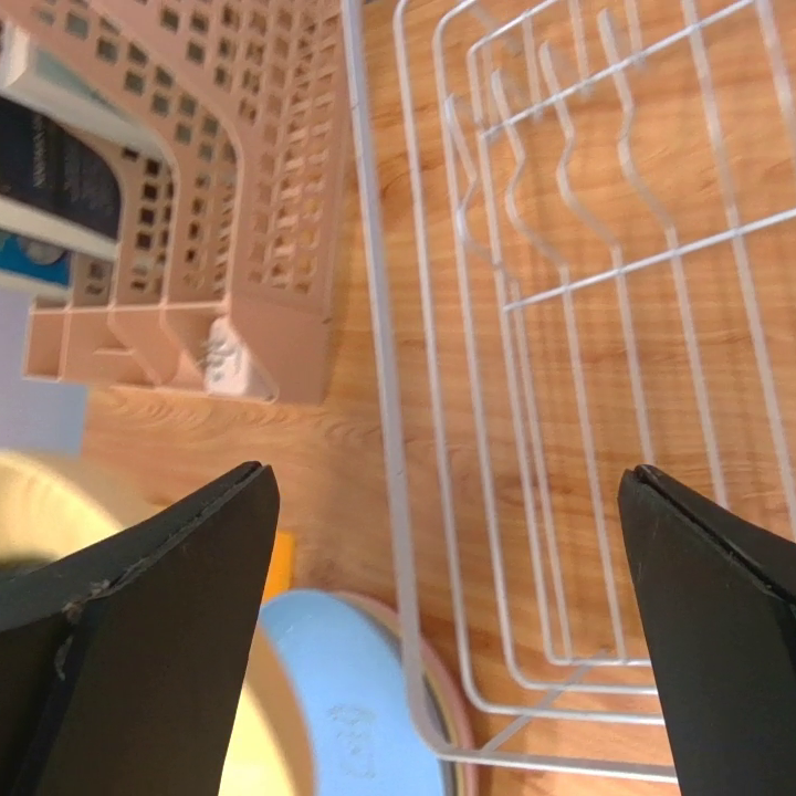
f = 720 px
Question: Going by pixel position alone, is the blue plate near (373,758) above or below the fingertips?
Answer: below

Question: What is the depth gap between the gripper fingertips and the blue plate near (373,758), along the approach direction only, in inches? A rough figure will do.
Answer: 1 inch

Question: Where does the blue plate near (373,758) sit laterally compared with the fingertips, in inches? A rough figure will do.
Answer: 2 inches left

